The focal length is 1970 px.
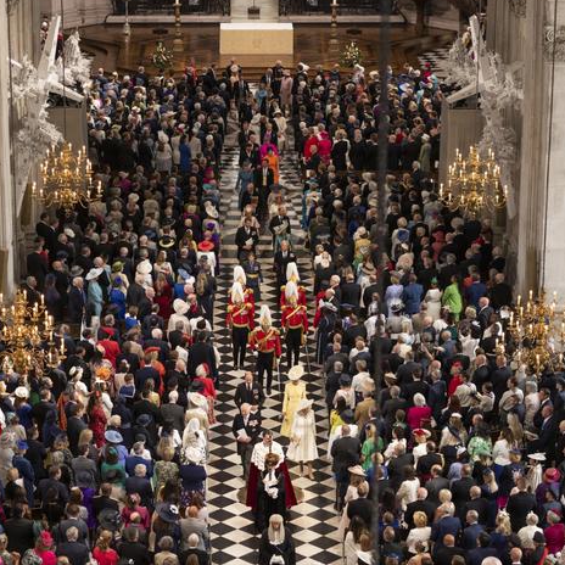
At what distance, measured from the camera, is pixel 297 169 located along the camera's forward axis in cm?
4004

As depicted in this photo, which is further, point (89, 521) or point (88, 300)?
point (88, 300)

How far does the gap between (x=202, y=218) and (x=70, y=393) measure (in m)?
9.50

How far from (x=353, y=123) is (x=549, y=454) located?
51.6ft

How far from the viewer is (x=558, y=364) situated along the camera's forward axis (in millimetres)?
26561

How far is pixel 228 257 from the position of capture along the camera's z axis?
34459mm

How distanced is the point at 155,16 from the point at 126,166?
57.9 ft

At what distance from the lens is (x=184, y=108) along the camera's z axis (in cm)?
4051

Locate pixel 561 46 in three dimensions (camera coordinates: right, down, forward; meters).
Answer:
(4.04, -3.41, 28.64)

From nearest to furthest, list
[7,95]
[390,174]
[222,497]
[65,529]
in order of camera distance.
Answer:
[65,529]
[222,497]
[7,95]
[390,174]

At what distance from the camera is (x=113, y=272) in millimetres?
29981

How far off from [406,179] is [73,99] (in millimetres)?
6230

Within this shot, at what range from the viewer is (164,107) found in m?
41.3

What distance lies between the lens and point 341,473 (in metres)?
24.1

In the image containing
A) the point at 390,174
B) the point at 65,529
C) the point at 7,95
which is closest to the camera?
the point at 65,529

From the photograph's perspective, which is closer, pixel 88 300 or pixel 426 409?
pixel 426 409

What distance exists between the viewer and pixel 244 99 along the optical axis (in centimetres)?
4277

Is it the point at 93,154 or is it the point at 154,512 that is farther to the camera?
the point at 93,154

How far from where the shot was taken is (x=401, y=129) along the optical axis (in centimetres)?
3862

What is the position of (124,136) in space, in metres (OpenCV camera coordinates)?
(-3.00, -2.77, 37.64)

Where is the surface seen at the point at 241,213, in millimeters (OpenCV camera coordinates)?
(-759, -1279, 36731)

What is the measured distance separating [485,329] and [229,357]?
4.22m

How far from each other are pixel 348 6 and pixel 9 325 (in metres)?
30.1
